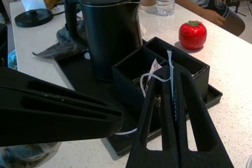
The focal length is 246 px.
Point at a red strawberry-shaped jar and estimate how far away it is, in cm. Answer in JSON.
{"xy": [192, 35], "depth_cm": 63.4}
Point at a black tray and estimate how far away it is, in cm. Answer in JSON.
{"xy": [77, 74], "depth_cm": 60.5}
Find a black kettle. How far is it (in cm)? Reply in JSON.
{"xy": [109, 28], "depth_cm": 49.3}
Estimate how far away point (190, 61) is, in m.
0.47
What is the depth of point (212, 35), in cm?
73.6
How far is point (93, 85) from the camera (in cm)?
56.3
